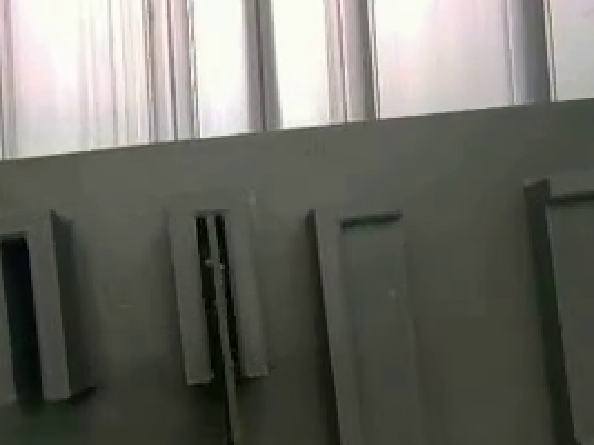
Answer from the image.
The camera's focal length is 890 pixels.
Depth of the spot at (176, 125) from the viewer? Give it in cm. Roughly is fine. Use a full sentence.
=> The picture puts the spot at (176, 125) at a depth of 19 cm.
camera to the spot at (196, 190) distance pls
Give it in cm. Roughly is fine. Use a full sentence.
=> Seen from the camera, the spot at (196, 190) lies at a depth of 18 cm.
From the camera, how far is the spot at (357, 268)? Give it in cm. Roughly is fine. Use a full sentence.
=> Measured from the camera, the spot at (357, 268) is 18 cm away.
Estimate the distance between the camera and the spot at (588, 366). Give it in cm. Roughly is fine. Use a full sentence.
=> In this image, the depth of the spot at (588, 366) is roughly 18 cm.
